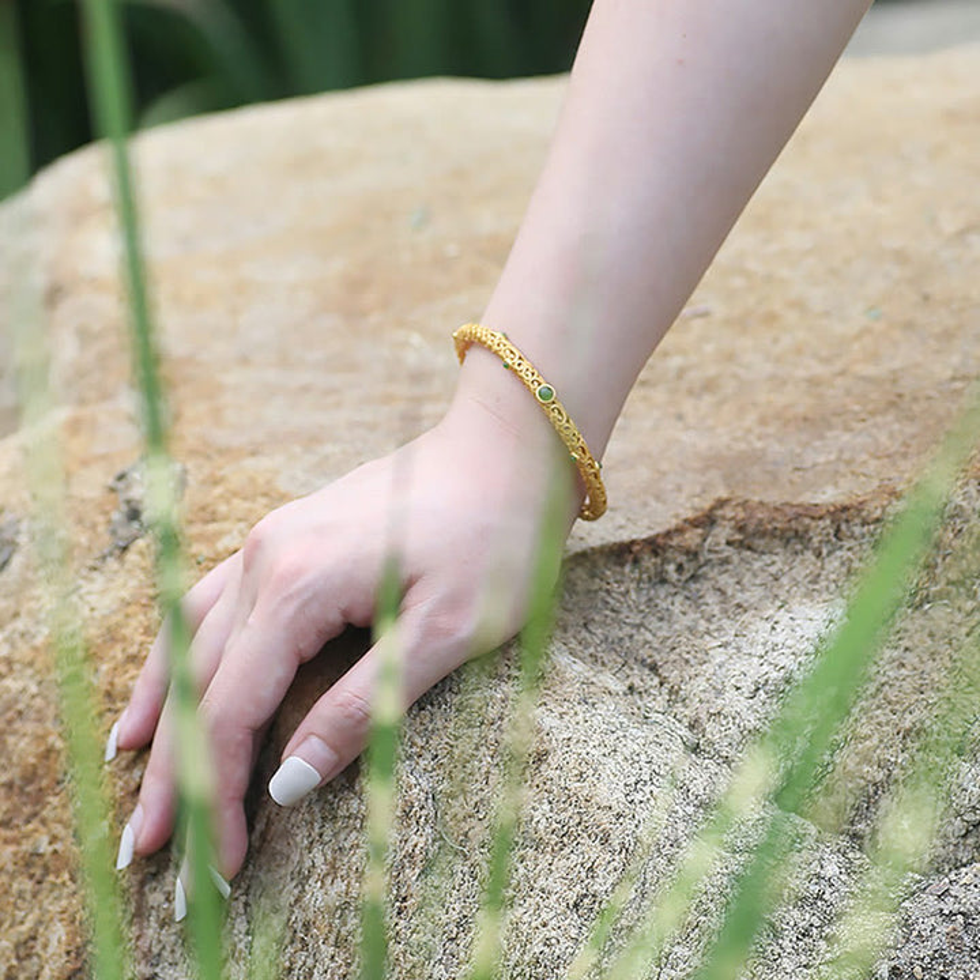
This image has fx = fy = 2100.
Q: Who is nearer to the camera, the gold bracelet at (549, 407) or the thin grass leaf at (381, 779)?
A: the thin grass leaf
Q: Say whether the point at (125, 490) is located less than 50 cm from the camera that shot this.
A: no
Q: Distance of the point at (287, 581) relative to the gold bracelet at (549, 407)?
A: 8.8 cm
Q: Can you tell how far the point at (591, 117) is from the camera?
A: 57.5 cm
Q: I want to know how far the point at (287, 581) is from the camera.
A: 58.2 cm
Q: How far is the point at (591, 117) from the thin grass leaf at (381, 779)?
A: 21.2 cm
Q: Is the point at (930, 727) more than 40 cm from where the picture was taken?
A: yes
